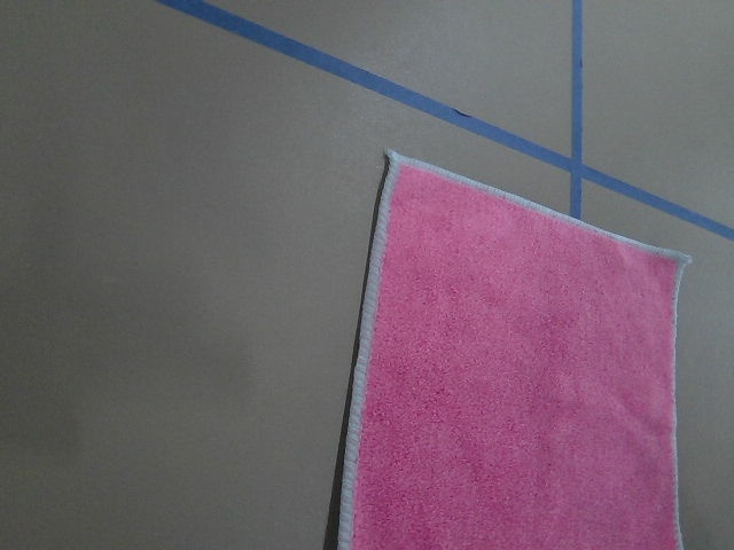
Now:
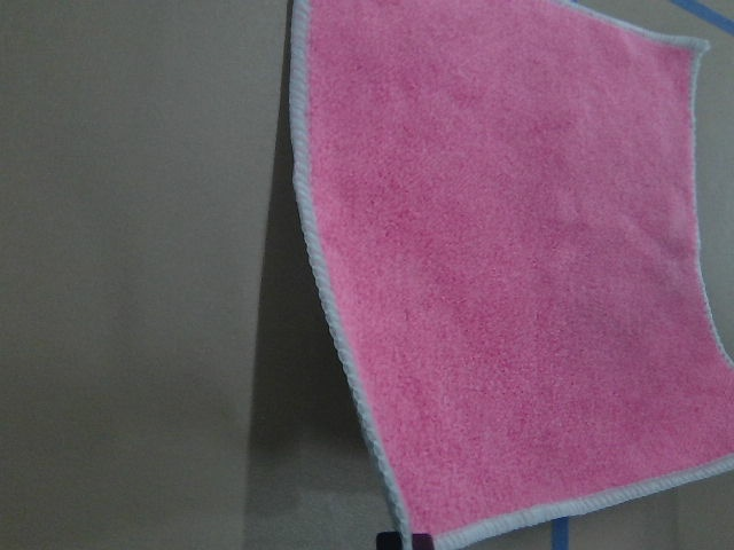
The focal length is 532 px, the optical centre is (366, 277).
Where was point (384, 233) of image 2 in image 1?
[425, 407]
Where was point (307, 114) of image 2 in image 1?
[375, 316]
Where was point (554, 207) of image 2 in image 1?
[556, 389]
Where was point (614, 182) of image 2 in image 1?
[606, 368]
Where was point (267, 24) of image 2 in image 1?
[356, 246]
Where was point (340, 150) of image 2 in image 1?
[398, 341]
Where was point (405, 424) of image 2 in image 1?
out of view
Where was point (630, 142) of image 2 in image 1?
[621, 335]
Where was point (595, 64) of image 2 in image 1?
[597, 272]
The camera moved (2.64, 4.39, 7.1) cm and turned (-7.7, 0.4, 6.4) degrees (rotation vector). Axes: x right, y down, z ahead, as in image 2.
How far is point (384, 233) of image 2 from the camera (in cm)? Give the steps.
Match in image 1: (425, 407)
Lens distortion: small
Without the rotation = (425, 407) rotated by (7.7, -0.4, -6.4) degrees = (430, 326)
Shift in y = 326 - 233 = 93 px
Pixels from centre = 326 - 277 = 49 px
Depth = (focal length × move down - pixels from centre × move ahead) / shift = (532 × 4.39 - 49 × 7.1) / 93 = (2335.48 - 347.9) / 93 = 1987.58 / 93 = 21.4 cm
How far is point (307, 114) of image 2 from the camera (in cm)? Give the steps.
Match in image 1: (375, 316)
Lens distortion: small
Without the rotation = (375, 316) rotated by (7.7, -0.4, -6.4) degrees = (372, 244)
Shift in y = 244 - 114 = 130 px
Pixels from centre = 244 - 277 = -33 px
Depth = (focal length × move down - pixels from centre × move ahead) / shift = (532 × 4.39 - (-33) × 7.1) / 130 = (2335.48 - (-234.3)) / 130 = 2569.78 / 130 = 19.8 cm
